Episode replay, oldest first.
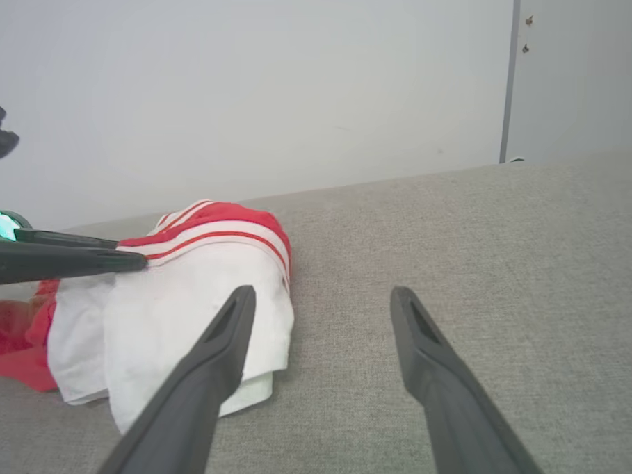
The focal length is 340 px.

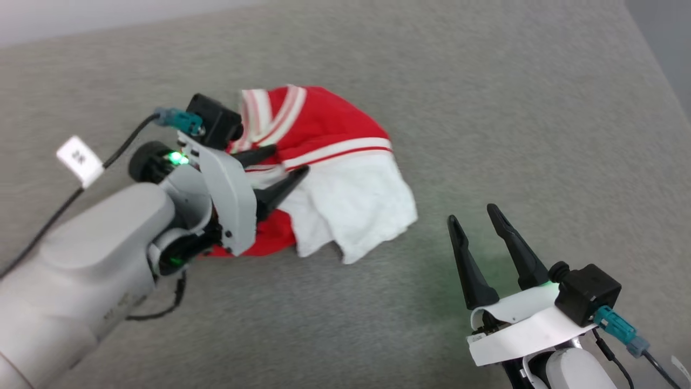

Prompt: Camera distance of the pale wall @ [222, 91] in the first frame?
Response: ~0.561 m

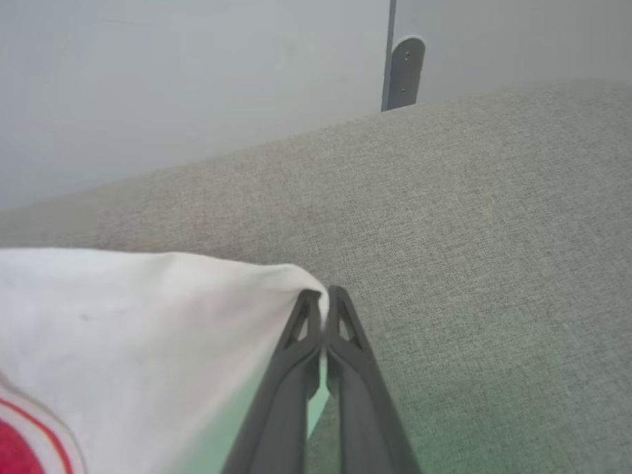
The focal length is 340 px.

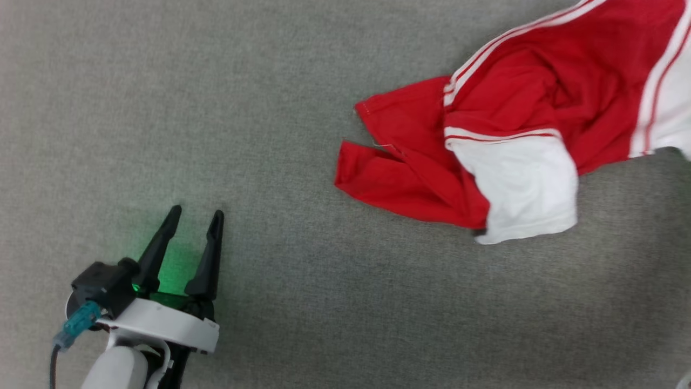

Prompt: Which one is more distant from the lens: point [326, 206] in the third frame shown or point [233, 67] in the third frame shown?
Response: point [233, 67] in the third frame shown

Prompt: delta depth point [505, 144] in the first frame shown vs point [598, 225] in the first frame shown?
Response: ~0.319 m

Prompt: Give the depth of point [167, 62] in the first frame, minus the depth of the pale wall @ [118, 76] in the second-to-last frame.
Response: 0.226 m

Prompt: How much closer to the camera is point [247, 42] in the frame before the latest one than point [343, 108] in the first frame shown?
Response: 0.238 m

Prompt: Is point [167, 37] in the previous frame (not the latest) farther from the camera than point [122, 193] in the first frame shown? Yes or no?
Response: no

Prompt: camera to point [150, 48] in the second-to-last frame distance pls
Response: ~0.307 m

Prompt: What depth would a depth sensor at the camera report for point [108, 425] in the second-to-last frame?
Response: ~0.174 m

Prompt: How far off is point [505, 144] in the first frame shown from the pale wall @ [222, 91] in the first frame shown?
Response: ~0.479 m

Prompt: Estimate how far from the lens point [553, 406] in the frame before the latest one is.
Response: ~0.157 m

